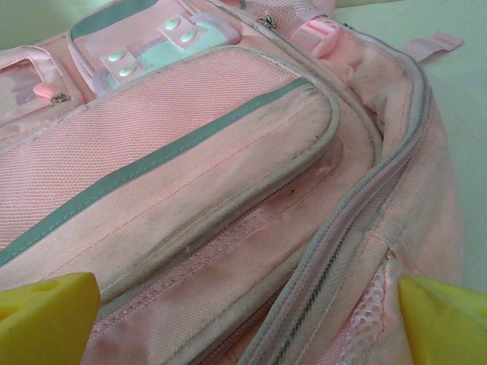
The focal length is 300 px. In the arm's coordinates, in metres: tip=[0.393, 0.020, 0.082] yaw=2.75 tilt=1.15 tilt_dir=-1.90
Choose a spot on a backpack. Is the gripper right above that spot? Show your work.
Backpack: at (228, 190)
Going straight down, the gripper lands at: (250, 300)
Gap right in the image ≈ -0.008 m
Gap up in the image ≈ 0.043 m
Image right, in the arm's axes = (cos(yaw), sin(yaw)) = (cos(2.75), sin(2.75)) = (-0.924, 0.382)
Image up, in the arm's axes = (-sin(yaw), cos(yaw)) = (-0.382, -0.924)
Move = gap right · image right + gap up · image up = -0.008 · (-0.924, 0.382) + 0.043 · (-0.382, -0.924) = (-0.009, -0.043) m
Goal = tip + move = (0.393, 0.020) + (-0.009, -0.043) = (0.384, -0.023) m
Distance to move = √((-0.009)² + (-0.043)²) = 0.044 m
Lined up (within 0.02 m)? 0.044 ≥ 0.02, so no
